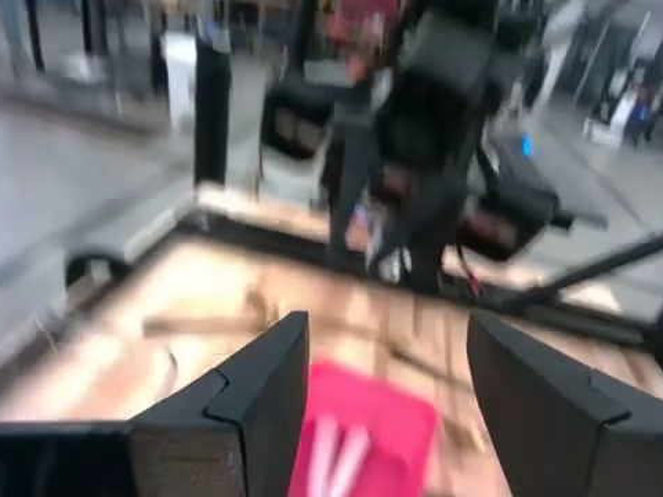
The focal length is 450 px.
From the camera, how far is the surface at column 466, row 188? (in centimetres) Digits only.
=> 25.8
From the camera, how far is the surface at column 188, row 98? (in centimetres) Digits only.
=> 360.5
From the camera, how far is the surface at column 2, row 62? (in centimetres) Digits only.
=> 415.3
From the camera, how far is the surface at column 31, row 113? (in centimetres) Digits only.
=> 332.2
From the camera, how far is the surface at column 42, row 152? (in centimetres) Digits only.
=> 285.0
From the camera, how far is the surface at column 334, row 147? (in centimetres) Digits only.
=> 26.3
